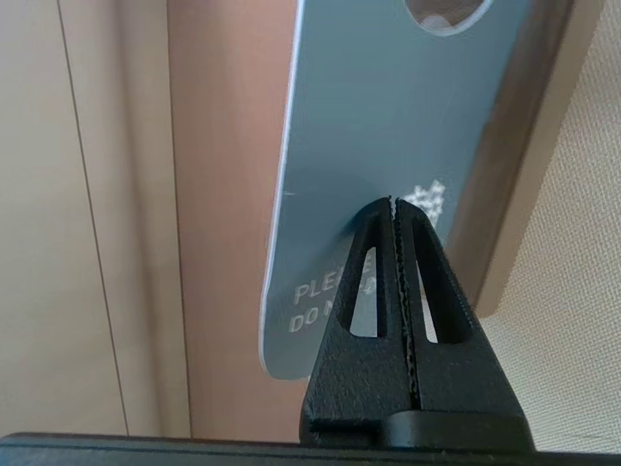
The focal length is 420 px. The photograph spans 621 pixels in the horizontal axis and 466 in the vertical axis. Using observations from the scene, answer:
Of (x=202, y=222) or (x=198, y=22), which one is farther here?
(x=202, y=222)

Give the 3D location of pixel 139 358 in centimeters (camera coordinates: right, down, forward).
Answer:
(-22.8, 16.8, 58.2)

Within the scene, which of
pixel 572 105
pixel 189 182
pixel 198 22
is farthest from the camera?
pixel 189 182

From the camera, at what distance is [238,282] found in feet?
1.644

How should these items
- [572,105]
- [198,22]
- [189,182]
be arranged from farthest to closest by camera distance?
[189,182] > [198,22] > [572,105]

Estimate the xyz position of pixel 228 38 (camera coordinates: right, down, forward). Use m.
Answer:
(-0.076, -0.180, 0.395)

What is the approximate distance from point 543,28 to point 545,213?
7.0 cm

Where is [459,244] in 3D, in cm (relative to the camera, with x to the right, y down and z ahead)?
(6.3, 0.5, 17.3)

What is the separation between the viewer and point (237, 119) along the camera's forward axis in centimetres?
41.7

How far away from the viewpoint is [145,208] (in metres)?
0.521

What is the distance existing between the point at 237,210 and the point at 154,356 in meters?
0.286

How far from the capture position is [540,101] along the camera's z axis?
0.475 feet

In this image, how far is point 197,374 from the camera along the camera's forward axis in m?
0.668

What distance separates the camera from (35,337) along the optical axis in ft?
1.576

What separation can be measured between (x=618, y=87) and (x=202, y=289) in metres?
0.528

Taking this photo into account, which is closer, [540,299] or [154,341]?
[540,299]

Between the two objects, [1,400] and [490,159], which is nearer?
[490,159]

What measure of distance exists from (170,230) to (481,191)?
1.551 ft

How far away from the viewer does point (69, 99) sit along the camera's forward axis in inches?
16.55

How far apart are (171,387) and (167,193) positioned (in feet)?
1.031

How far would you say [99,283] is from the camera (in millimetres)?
508

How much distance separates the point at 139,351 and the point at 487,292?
0.518 m

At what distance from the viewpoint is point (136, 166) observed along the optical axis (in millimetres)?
496
